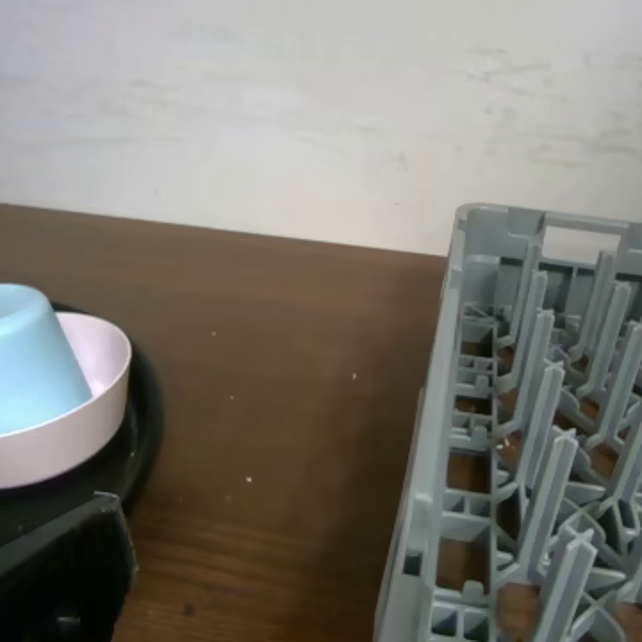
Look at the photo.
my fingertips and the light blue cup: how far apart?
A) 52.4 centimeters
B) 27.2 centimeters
B)
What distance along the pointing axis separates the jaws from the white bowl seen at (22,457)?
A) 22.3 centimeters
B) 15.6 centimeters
B)
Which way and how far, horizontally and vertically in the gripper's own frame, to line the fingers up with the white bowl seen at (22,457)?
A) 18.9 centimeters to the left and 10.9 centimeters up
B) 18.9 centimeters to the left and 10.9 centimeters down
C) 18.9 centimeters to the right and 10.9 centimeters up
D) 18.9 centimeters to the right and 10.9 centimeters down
B)
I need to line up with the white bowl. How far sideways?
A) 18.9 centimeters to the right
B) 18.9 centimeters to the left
B)
